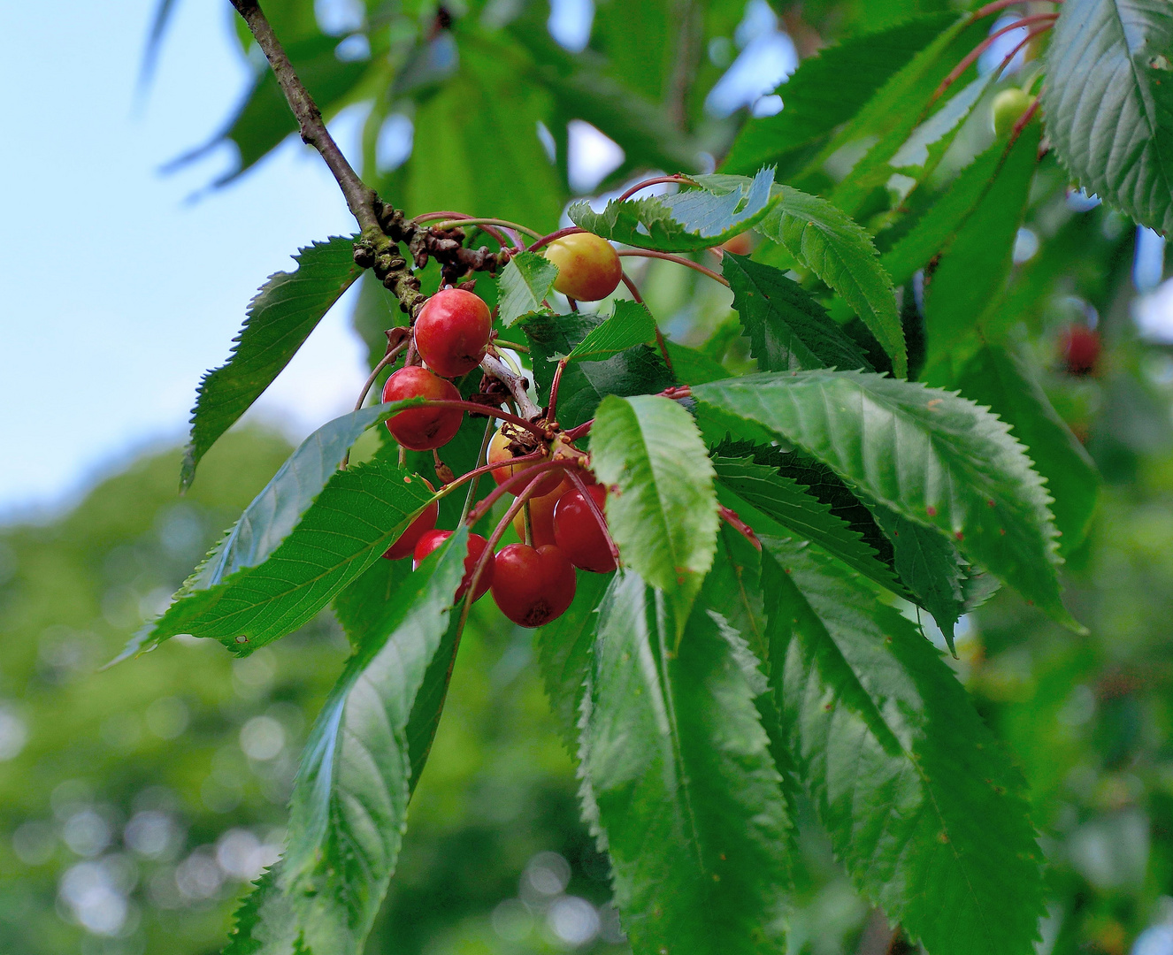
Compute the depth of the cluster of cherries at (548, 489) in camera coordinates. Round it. The cluster of cherries at (548, 489) has a depth from the camera of 24cm.
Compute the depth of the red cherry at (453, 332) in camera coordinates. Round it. The red cherry at (453, 332) has a depth from the camera of 23cm.
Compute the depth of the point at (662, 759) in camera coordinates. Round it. The point at (662, 759) has a depth from the camera of 19cm.
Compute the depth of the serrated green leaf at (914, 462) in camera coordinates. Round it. The serrated green leaf at (914, 462) has a depth from the camera of 19cm.
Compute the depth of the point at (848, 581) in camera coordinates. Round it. The point at (848, 581) has a depth from the camera of 21cm.
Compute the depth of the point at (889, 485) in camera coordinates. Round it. The point at (889, 485) has a depth from the camera of 19cm.
